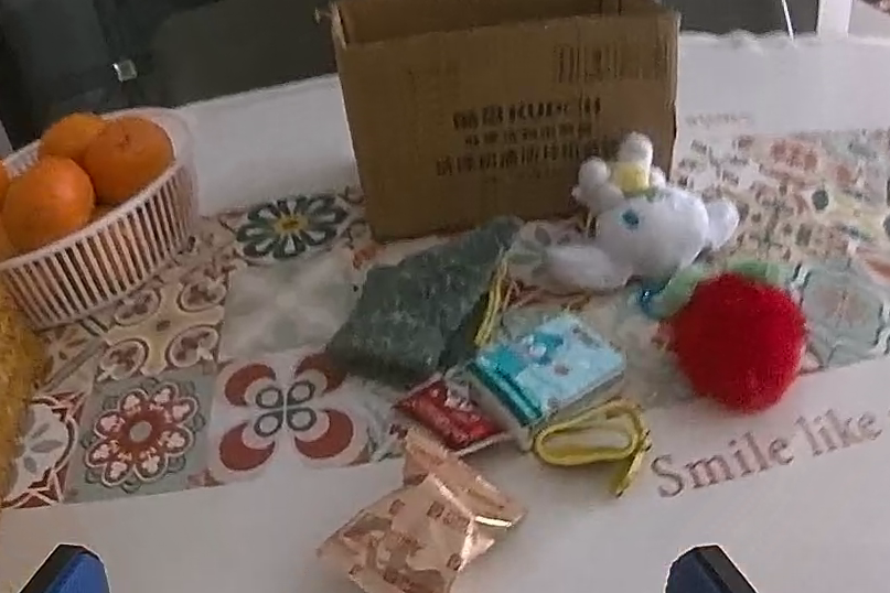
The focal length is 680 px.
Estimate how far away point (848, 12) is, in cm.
216.3
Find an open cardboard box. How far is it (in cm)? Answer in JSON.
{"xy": [505, 106], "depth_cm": 41.8}
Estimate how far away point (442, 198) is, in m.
0.469
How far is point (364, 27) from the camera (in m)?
0.506
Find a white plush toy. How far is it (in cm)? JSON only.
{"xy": [649, 226], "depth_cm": 39.4}
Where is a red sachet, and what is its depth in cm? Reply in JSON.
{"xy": [451, 413], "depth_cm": 34.5}
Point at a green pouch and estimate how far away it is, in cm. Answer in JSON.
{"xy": [421, 303], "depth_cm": 39.5}
